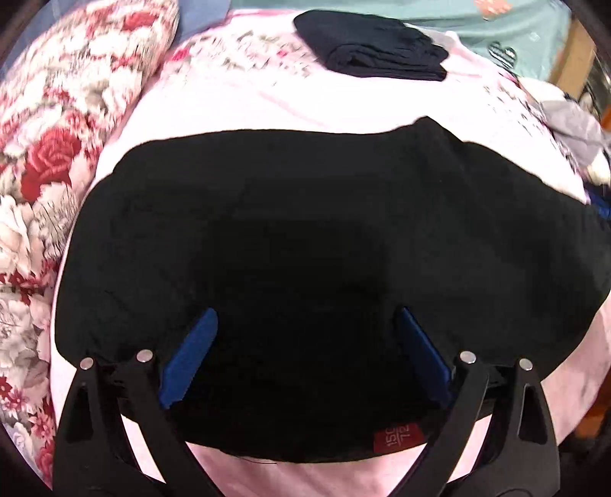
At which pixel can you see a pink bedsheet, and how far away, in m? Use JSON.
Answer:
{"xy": [237, 99], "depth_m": 0.210}

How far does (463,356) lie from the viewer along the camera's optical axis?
6.4 centimetres

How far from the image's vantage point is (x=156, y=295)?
0.11 meters

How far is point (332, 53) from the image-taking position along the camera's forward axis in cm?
21.3

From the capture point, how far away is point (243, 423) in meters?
0.09

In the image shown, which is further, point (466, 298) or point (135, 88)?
point (135, 88)

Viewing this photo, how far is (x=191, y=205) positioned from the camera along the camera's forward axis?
0.411ft

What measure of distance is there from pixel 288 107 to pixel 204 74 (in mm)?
153

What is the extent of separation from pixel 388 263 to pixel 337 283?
1.26 inches

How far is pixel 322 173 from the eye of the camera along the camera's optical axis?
150mm

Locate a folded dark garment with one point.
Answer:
(374,46)

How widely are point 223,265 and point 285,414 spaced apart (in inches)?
3.27

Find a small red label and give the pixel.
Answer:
[399,442]

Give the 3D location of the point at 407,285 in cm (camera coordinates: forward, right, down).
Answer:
(12.0, 5.7, 2.3)

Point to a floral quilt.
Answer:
(57, 115)

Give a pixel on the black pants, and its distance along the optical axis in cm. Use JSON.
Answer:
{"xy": [306, 237], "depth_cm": 12.8}

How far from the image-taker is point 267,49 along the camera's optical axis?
24.8 centimetres

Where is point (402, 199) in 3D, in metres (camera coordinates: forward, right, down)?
(0.146, 0.066, -0.030)

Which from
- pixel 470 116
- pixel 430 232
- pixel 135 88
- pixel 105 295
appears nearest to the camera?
pixel 105 295

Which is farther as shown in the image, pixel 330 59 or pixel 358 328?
pixel 330 59

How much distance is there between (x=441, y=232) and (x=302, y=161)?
0.346ft

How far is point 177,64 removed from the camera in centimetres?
24.9
